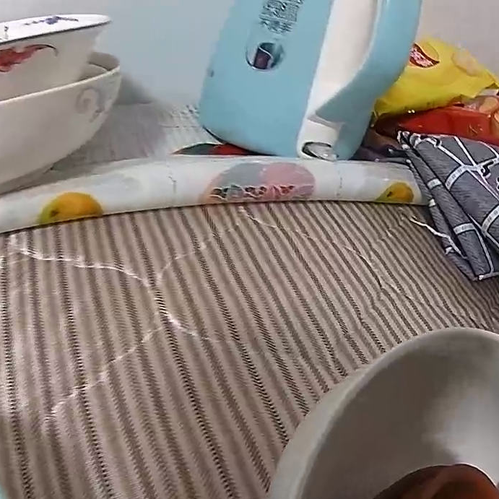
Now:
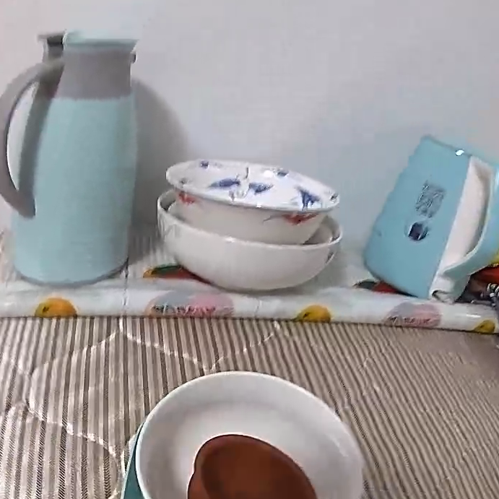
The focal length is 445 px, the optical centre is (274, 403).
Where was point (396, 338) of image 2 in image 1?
[232, 224]
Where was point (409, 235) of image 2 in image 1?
[254, 62]
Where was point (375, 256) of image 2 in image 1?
[210, 108]
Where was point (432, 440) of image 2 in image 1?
[284, 416]
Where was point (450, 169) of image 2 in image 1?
out of view
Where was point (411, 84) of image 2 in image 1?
out of view
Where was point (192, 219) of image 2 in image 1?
out of view
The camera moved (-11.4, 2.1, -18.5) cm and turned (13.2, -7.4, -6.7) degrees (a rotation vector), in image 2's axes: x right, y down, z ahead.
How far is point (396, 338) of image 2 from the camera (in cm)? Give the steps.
In image 1: (232, 224)
Lens distortion: too large to triangulate
Depth by eye: about 47.1 cm
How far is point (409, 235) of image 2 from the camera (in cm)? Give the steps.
In image 1: (254, 62)
Lens distortion: too large to triangulate
Depth by eye: about 48.3 cm
